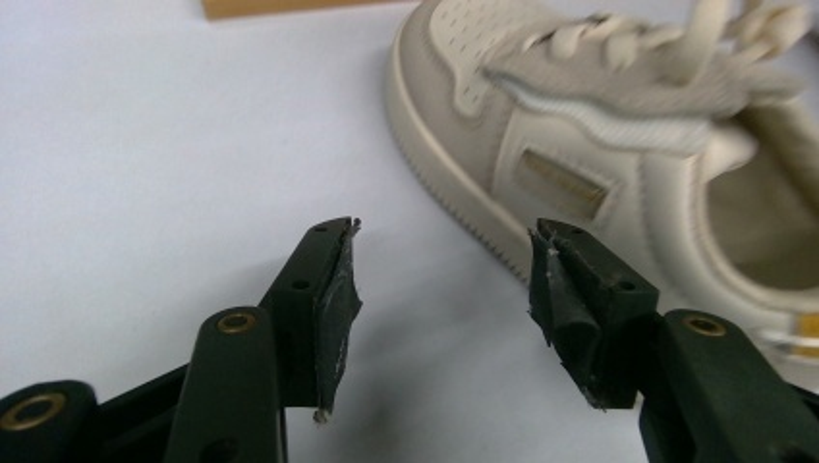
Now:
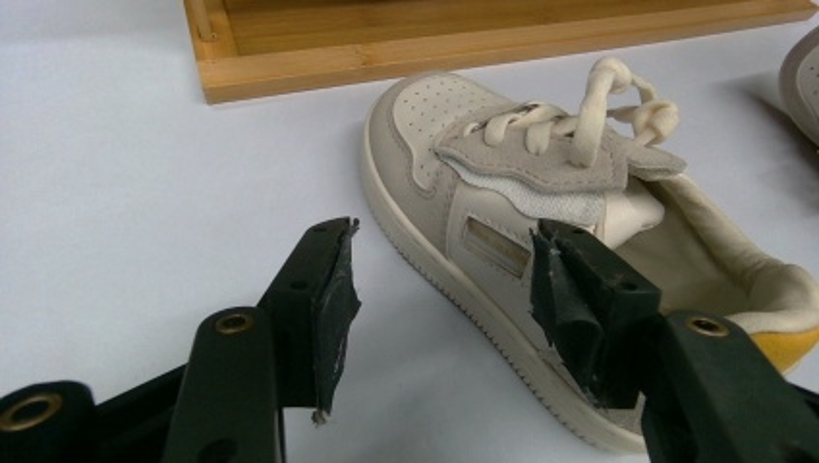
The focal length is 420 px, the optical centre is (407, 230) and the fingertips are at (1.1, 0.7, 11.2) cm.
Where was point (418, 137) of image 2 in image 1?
[462, 55]
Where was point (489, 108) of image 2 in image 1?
[549, 23]
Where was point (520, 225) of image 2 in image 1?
[594, 156]
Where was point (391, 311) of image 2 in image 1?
[412, 266]
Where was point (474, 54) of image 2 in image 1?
out of view
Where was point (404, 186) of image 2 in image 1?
[444, 115]
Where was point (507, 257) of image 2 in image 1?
[573, 196]
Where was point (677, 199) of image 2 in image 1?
[777, 133]
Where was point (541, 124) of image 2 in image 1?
[622, 35]
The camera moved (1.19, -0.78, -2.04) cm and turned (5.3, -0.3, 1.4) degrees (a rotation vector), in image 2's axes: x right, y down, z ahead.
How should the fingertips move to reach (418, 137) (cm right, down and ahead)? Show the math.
Match in image 1: (462, 55)
Lens distortion: small
With the camera's turn undone = (462, 55) rotated by (-5.3, 0.3, -1.4) degrees = (459, 98)
Disparity in x = 459 - 418 = 41 px
Pixels from centre = 459 - 407 = 52 px
Depth = (focal length * move right - pixels from centre * move ahead) / disparity = (420 * 1.19 - 52 * (-2.04)) / 41 = (499.8 - (-106.08)) / 41 = 605.88 / 41 = 14.8 cm
Right of the camera = (x - centre x) * depth / focal length = (418 - 407) * 14.8 / 420 = 0.4 cm
Down from the camera = (y - centre y) * depth / focal length = (137 - 230) * 14.8 / 420 = -3.3 cm
Offset = (right, down, depth) - fingertips = (0.4, -3.3, 14.8) - (1.1, 0.7, 11.2) = (-0.7, -4.0, 3.6) cm
If I closed now, would that point be between the fingertips? no
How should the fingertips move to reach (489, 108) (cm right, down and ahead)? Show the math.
Match in image 1: (549, 23)
Lens distortion: small
With the camera's turn undone = (549, 23) rotated by (-5.3, 0.3, -1.4) degrees = (541, 66)
Disparity in x = 541 - 489 = 52 px
Pixels from centre = 541 - 407 = 134 px
Depth = (focal length * move right - pixels from centre * move ahead) / disparity = (420 * 1.19 - 134 * (-2.04)) / 52 = (499.8 - (-273.36)) / 52 = 773.16 / 52 = 14.9 cm
Right of the camera = (x - centre x) * depth / focal length = (489 - 407) * 14.9 / 420 = 2.9 cm
Down from the camera = (y - centre y) * depth / focal length = (108 - 230) * 14.9 / 420 = -4.3 cm
Offset = (right, down, depth) - fingertips = (2.9, -4.3, 14.9) - (1.1, 0.7, 11.2) = (1.8, -5.0, 3.7) cm
If I closed now, would that point be between the fingertips? no
